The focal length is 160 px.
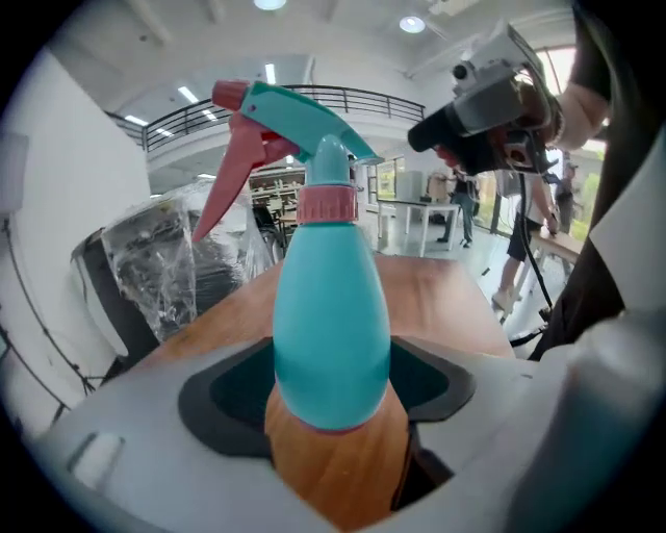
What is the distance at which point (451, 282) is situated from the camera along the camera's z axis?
0.324 m

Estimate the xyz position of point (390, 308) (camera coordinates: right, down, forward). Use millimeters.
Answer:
(110, 89, 279)

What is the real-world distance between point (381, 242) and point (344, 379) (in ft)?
9.767

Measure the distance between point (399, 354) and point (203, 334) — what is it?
0.332 meters

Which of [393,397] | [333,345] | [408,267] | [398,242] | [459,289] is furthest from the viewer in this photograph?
[398,242]

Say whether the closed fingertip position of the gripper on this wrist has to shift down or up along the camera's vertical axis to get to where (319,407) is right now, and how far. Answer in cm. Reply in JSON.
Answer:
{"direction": "down", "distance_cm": 2.1}

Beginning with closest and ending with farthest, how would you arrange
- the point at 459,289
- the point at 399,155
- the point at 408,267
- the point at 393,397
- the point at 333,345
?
the point at 333,345, the point at 393,397, the point at 459,289, the point at 408,267, the point at 399,155

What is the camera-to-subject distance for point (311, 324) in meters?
0.060

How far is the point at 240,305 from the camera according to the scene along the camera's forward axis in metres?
0.317

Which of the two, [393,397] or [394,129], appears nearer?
[393,397]

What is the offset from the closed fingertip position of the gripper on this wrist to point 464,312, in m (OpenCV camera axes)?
(0.238, 0.043, 0.124)

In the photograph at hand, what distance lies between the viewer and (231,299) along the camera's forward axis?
1.111 feet

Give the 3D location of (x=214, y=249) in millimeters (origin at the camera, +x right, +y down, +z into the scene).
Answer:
(-369, -37, 427)

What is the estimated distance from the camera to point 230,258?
1.549 feet

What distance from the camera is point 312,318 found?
6.0cm

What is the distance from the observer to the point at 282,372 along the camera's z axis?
68 millimetres

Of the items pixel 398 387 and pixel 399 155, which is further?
pixel 399 155

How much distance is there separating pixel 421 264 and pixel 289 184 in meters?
3.741

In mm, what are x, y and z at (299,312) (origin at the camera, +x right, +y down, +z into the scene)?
(-14, 21, 62)

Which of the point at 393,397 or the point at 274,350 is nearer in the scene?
the point at 274,350

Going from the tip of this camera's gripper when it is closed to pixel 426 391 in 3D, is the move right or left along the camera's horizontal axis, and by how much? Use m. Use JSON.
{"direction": "right", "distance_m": 0.031}

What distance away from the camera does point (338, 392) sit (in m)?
0.061

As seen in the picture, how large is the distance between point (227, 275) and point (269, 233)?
0.922 m

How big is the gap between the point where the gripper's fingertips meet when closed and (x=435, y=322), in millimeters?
213

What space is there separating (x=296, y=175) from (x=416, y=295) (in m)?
3.920

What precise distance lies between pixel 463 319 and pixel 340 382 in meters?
0.285

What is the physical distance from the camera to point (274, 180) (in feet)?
10.829
